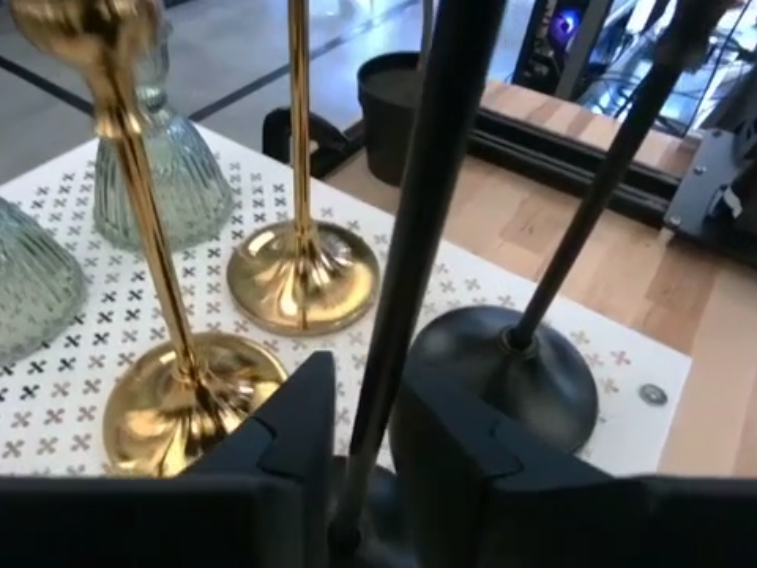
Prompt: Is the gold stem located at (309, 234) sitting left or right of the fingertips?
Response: left

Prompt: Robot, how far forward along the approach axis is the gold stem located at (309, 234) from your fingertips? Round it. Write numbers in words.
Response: eleven centimetres

